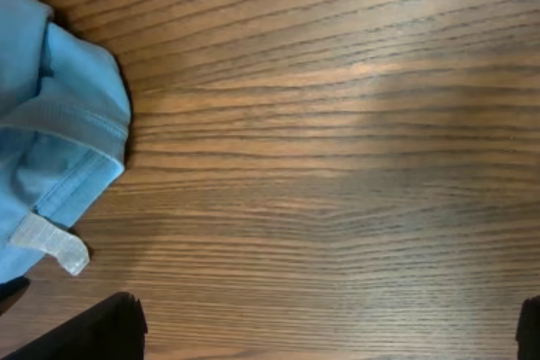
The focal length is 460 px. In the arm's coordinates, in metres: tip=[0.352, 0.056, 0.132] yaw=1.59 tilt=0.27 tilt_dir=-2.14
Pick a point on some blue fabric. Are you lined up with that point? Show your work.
Blue fabric: at (3, 100)
Where the gripper would land: (394, 144)
Error right in the picture ≈ -0.206 m
Error up in the picture ≈ 0.016 m
Picture right, in the arm's axes = (cos(yaw), sin(yaw)) = (cos(1.59), sin(1.59)) = (-0.019, 1.000)
Picture up, in the arm's axes = (-sin(yaw), cos(yaw)) = (-1.000, -0.019)
Move = error right × picture right + error up × picture up = -0.206 × (-0.019, 1.000) + 0.016 × (-1.000, -0.019) = (-0.012, -0.206) m
Goal = tip + move = (0.352, 0.056) + (-0.012, -0.206) = (0.340, -0.150) m
Distance to move = √((-0.012)² + (-0.206)²) = 0.206 m
Lined up (within 0.02 m)? 0.206 ≥ 0.02, so no
